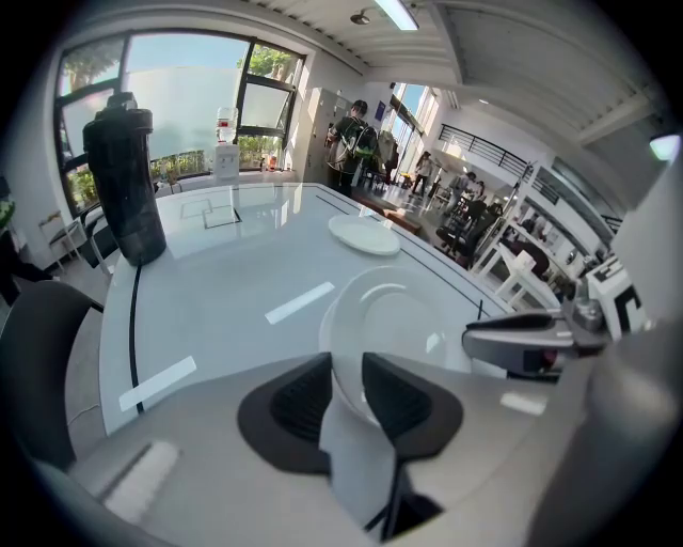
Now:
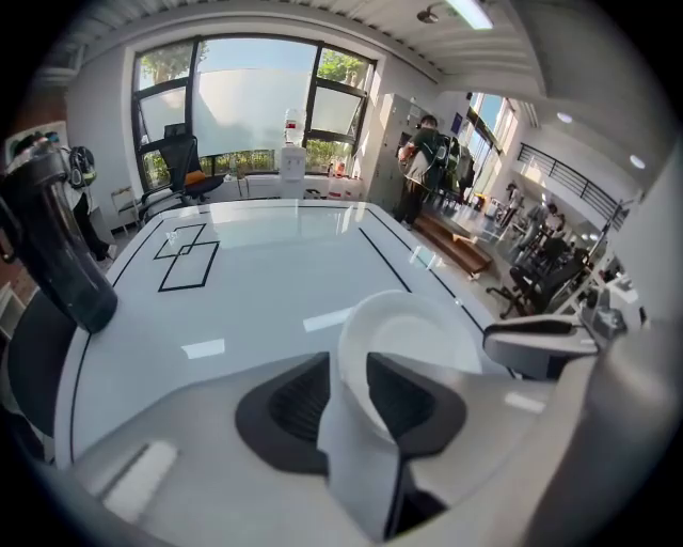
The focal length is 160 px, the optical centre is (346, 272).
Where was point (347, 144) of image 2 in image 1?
[276, 138]
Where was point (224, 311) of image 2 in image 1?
[264, 227]
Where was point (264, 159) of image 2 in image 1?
[190, 162]
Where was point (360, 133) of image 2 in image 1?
[289, 125]
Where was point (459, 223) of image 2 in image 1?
[389, 201]
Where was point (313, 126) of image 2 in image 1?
[243, 123]
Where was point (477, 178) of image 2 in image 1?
[402, 160]
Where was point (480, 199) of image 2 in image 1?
[406, 178]
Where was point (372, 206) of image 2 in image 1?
[318, 185]
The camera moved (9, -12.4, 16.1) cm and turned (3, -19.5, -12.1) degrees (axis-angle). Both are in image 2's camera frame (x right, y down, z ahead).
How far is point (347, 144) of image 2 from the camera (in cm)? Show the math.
Match in image 1: (276, 138)
Lens distortion: too large to triangulate
Depth by eye ≈ 235.2 cm
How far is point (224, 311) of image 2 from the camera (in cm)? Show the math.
Match in image 1: (264, 227)
Lens distortion: too large to triangulate
Depth by eye ≈ 13.7 cm
